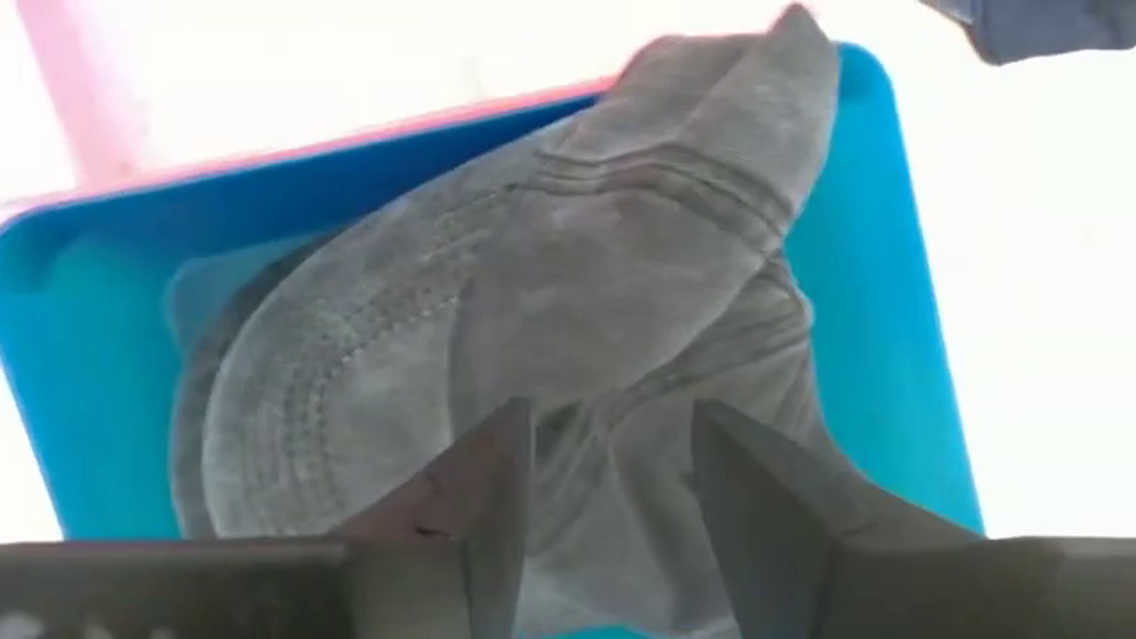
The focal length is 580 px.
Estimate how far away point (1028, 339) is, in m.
0.313
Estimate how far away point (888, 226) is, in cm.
20.6
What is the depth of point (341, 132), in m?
0.213
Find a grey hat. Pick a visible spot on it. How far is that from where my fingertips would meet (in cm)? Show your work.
Where the fingertips would meet: at (619, 419), depth ≈ 10.9 cm
Grey hat: at (531, 338), depth ≈ 13.7 cm
Ahead = object depth − fingertip depth = 13.7 − 10.9 = 2.8 cm
Right of the fingertips ≈ -1.8 cm
Down from the fingertips ≈ -1.5 cm
Distance = √(ahead² + right² + down²) = √(2.8² + (-1.8)² + (-1.5)²) = 3.7 cm
